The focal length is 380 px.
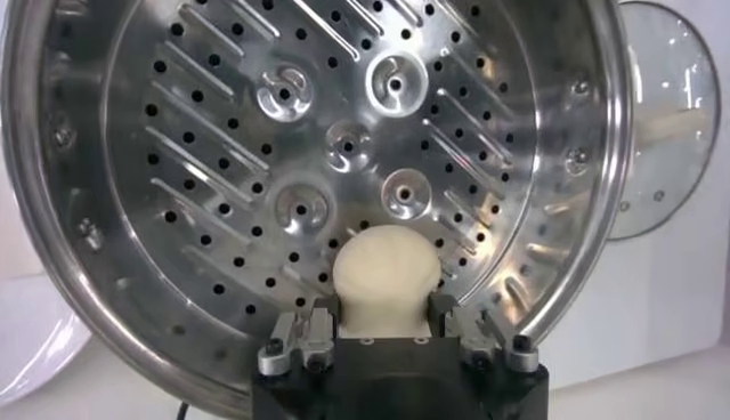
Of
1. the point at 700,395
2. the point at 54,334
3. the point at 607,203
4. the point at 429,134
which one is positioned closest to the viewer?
the point at 607,203

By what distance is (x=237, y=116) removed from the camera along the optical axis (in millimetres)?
227

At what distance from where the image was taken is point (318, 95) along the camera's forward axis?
23.5 centimetres

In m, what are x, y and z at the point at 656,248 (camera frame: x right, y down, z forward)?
(0.393, 0.042, 0.506)

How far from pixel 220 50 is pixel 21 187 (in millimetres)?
123

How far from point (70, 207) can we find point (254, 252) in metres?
0.102

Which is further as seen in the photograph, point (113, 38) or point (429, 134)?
point (429, 134)

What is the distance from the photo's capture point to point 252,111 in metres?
0.228

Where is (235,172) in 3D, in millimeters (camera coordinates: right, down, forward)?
(-82, -27, 233)

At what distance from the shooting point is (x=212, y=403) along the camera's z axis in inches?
6.98

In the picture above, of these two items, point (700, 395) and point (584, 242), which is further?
point (700, 395)

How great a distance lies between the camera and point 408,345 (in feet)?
0.524

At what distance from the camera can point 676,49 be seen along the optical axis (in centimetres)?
45.8

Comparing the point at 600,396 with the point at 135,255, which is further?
the point at 600,396

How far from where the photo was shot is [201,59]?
21.7 cm

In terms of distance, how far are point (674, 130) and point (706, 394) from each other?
34.4 centimetres

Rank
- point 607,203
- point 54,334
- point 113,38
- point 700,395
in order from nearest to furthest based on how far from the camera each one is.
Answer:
point 113,38, point 607,203, point 54,334, point 700,395

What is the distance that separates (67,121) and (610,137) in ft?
0.932

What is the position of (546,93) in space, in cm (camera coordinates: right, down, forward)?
(12.0, -8.3, 25.1)

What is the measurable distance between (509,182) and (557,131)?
45 mm

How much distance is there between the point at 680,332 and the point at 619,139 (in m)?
0.504

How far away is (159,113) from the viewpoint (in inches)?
8.58

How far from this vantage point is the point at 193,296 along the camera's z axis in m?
0.237
